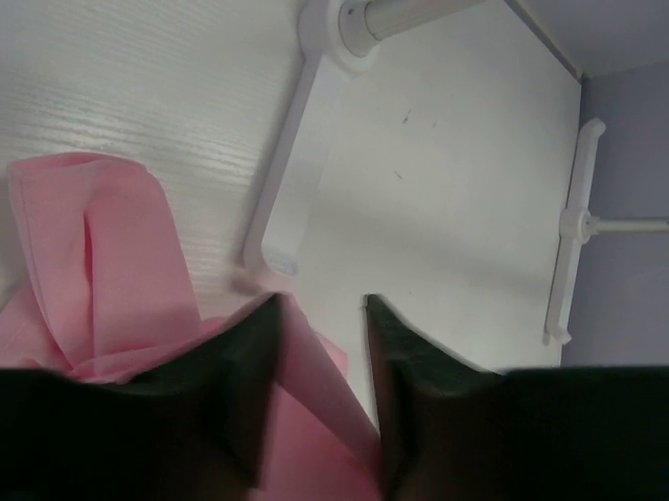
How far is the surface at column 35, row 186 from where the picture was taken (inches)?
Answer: roughly 6.5 in
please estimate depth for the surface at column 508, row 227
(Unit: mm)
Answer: roughly 517 mm
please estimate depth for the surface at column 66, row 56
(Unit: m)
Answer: roughly 0.190 m
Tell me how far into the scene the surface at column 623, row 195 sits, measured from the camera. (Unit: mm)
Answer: roughly 677 mm
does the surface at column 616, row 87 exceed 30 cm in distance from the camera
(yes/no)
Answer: yes
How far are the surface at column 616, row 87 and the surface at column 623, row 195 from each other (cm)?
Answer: roughly 19.1 cm
